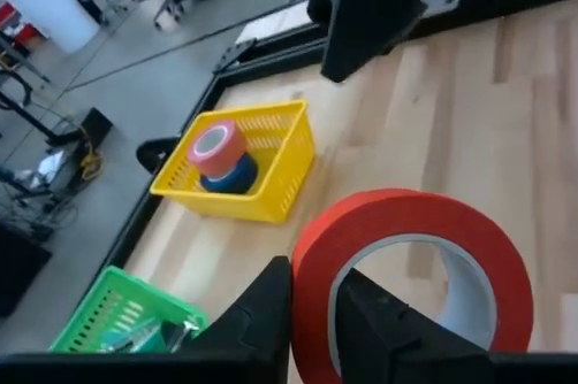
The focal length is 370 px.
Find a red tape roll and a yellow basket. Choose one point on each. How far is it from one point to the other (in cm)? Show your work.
Red tape roll: pixel (379, 214), depth ≈ 8.8 cm
Yellow basket: pixel (274, 124), depth ≈ 41.2 cm
Offset across the image ≈ 9.9 cm
Depth offset = 41.2 − 8.8 = 32.4 cm
Distance = √(offset across the image² + depth offset²) = √(9.9² + 32.4²) = 33.9 cm
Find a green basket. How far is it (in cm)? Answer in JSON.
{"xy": [123, 300], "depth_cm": 35.3}
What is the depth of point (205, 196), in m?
0.367
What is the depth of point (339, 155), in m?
0.411
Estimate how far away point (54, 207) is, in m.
2.364
